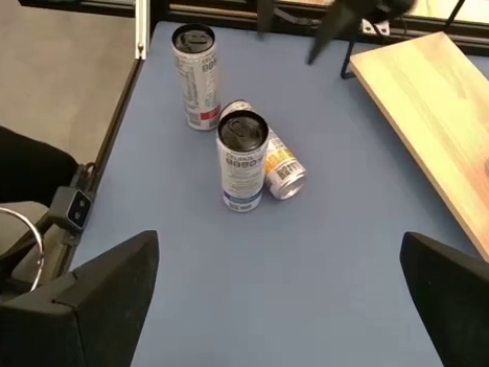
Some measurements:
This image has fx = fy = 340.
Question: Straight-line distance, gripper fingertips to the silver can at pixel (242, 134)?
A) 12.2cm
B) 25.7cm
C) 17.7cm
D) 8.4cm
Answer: B) 25.7cm

